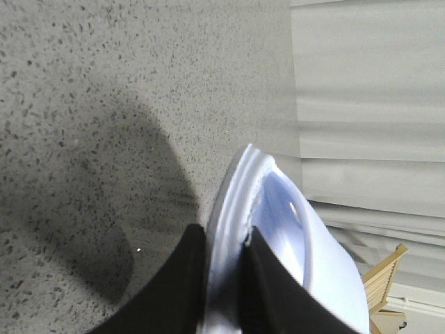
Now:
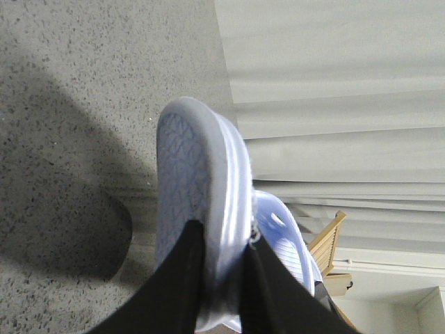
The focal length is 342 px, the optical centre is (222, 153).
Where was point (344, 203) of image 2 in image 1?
[406, 236]
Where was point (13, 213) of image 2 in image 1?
[115, 210]
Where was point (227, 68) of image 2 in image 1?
[295, 86]
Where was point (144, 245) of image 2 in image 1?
hidden
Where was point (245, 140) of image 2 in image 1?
[304, 158]
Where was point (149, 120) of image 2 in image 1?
[226, 132]
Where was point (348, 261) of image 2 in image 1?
[403, 299]
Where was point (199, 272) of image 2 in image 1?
on the gripper
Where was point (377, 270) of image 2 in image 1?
[435, 313]
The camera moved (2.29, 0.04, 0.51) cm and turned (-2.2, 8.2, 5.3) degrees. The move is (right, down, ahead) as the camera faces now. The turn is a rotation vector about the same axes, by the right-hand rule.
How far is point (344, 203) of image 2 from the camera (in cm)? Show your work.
Match in image 1: (406, 236)
Lens distortion: small
Corrected for the turn = (406, 236) rotated by (2.2, -8.2, -5.3) degrees = (352, 204)
Parallax in x = 352 - 344 = 8 px, too small to triangulate
Depth ≈ 108.1 cm
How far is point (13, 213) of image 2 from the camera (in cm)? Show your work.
Match in image 1: (115, 210)
Lens distortion: small
Corrected for the turn = (115, 210) rotated by (2.2, -8.2, -5.3) degrees = (65, 212)
Parallax in x = 65 - 13 = 52 px
Pixels from centre = 65 - 222 = -157 px
Depth = (focal length × move right - pixels from centre × move ahead) / parallax = (342 × 2.29 - (-157) × 0.51) / 52 = (783.18 - (-80.07)) / 52 = 863.25 / 52 = 16.6 cm
